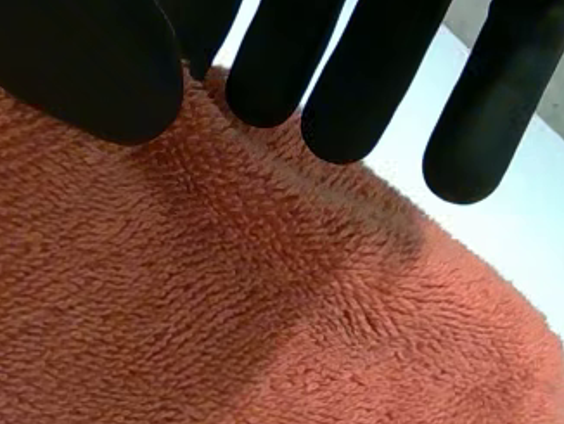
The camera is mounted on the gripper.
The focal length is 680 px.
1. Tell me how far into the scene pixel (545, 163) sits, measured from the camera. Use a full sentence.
The distance between the lens and pixel (545, 163) is 0.560 m.
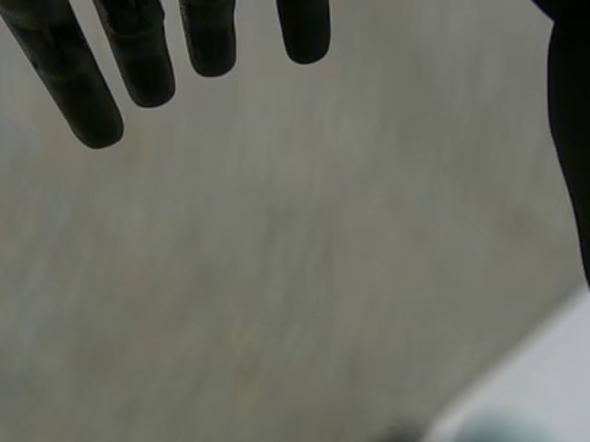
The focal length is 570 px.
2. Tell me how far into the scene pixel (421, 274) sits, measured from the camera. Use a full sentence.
The distance between the lens and pixel (421, 274) is 0.587 m.
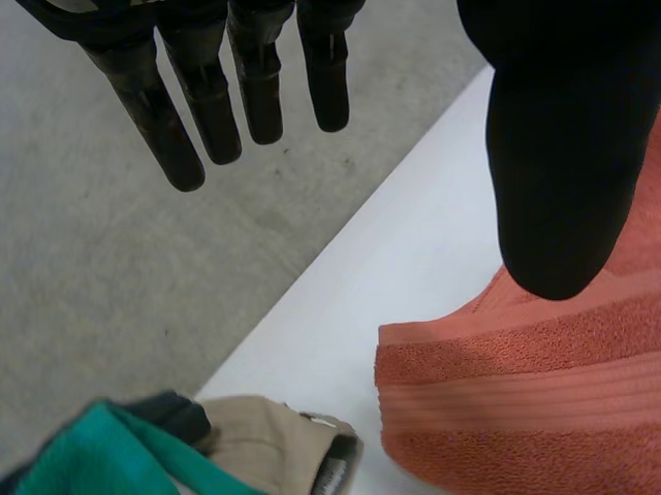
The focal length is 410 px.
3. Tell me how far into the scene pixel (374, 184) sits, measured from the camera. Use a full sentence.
The distance between the lens and pixel (374, 184) is 0.772 m.
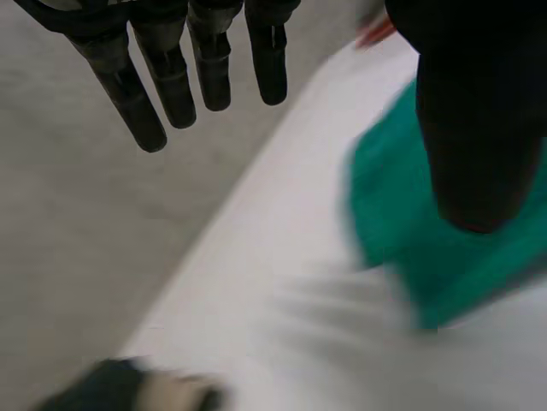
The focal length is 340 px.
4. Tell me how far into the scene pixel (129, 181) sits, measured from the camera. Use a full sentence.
The distance between the lens and pixel (129, 181) is 0.634 m.
